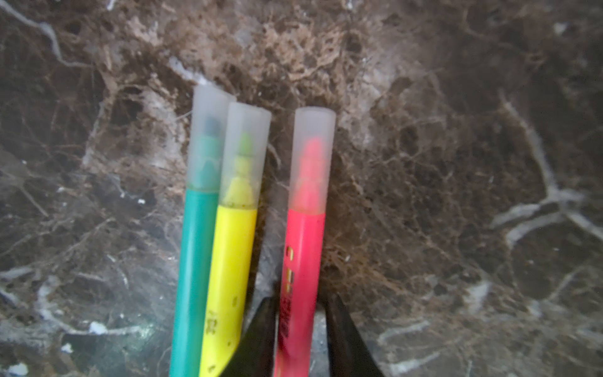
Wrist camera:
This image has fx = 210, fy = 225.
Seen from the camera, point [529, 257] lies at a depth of 88 mm.
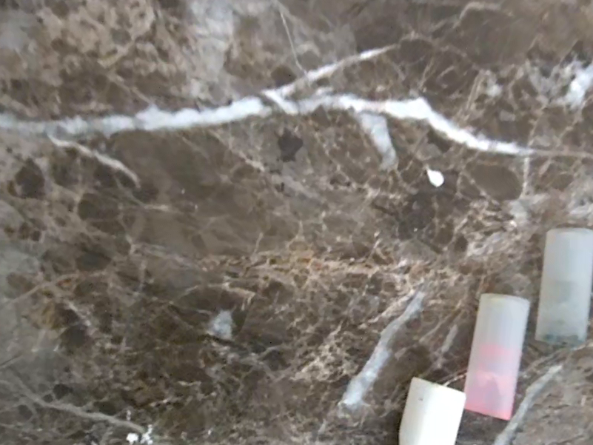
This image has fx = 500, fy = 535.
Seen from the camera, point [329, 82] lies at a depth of 166 mm.
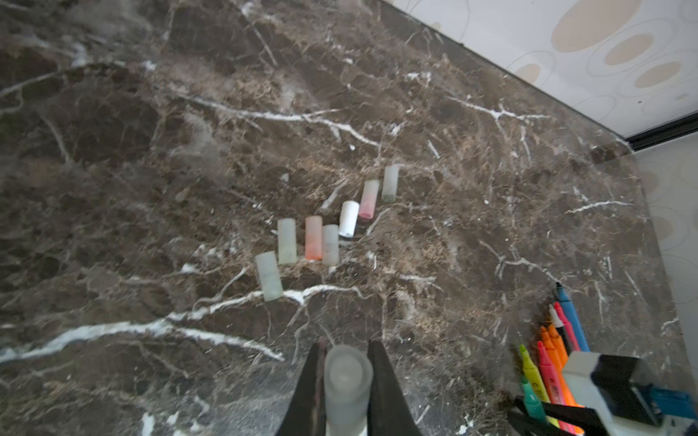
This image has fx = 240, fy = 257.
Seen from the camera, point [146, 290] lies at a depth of 174 mm.
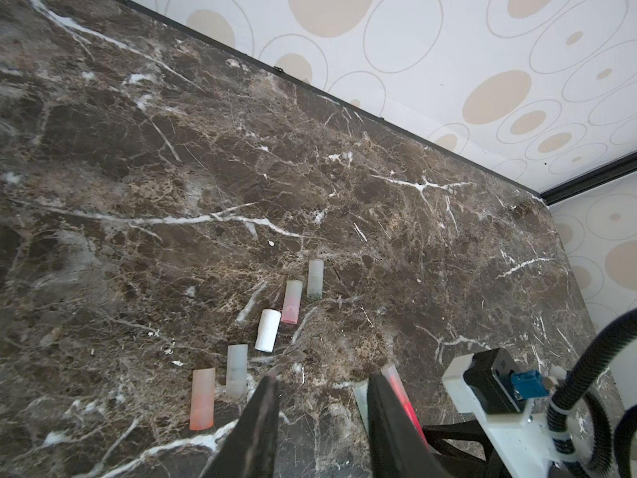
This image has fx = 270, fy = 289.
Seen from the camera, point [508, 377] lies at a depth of 183 mm.
